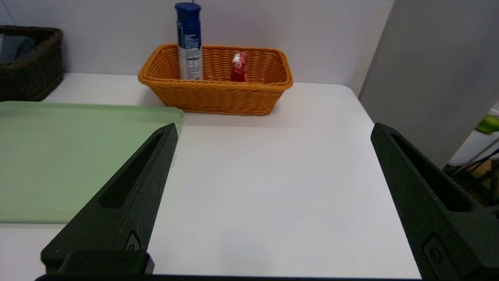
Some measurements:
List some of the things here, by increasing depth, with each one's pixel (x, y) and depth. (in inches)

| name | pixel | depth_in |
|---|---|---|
| green object | [54, 158] | 16.1 |
| dark brown wicker basket | [34, 75] | 19.6 |
| blue spray can | [190, 47] | 19.8 |
| orange wicker basket | [269, 72] | 24.0 |

